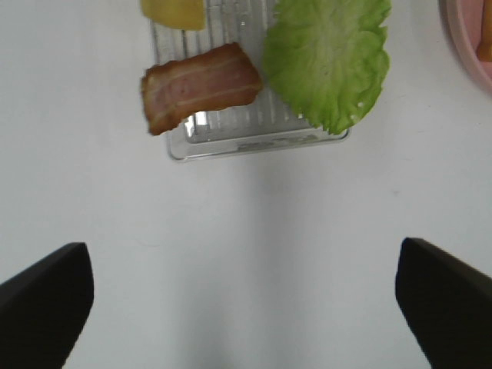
- Which word, left or right, makes 'the lettuce leaf is not to the ___ of the gripper' true from the camera's view?
- left
- If a person described the lettuce leaf as being to the left of the bacon here, did they make an error?
- yes
